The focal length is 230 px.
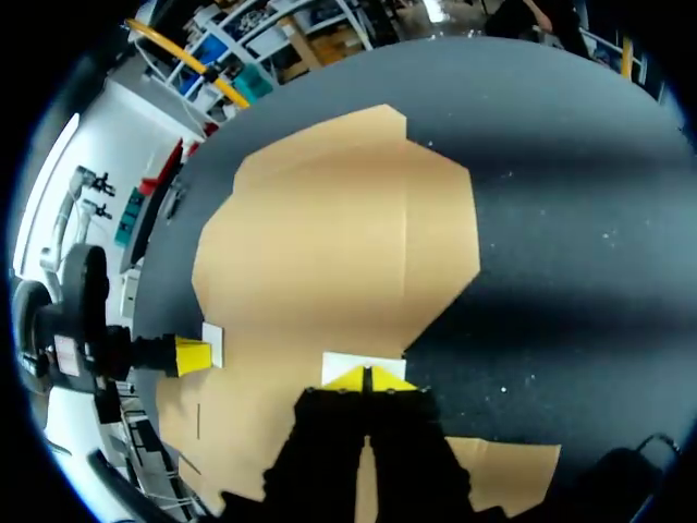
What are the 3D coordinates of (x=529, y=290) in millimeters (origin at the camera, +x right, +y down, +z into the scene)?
(76, 5, 85)

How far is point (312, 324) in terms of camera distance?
0.125 metres

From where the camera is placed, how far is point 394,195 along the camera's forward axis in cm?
12.4

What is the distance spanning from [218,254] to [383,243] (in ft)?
0.538

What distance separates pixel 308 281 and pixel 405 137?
0.381 feet

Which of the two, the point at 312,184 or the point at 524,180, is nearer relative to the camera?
the point at 524,180

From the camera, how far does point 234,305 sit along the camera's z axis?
157 mm

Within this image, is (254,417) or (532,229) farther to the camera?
(254,417)

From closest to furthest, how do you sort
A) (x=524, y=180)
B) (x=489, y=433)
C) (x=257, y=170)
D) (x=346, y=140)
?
(x=489, y=433) → (x=524, y=180) → (x=346, y=140) → (x=257, y=170)

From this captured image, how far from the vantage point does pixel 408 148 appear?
0.424ft

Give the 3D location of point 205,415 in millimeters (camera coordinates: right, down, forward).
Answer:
(-154, 131, 151)

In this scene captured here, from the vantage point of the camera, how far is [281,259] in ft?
0.480

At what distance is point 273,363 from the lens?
0.130 metres

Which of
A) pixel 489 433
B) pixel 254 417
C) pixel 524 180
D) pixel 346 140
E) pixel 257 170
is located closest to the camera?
pixel 489 433

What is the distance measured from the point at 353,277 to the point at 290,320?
4.8 centimetres

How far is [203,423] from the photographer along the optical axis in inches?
5.94

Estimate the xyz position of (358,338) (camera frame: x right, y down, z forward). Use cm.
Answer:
(-0.3, 2.9, 11.2)

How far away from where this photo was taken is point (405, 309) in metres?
0.106

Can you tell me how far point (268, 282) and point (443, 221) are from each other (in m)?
0.117

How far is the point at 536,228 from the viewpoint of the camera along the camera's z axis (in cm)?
9.0

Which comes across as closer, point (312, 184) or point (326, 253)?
point (326, 253)

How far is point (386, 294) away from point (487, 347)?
0.055 metres

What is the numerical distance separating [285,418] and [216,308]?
11.3 centimetres
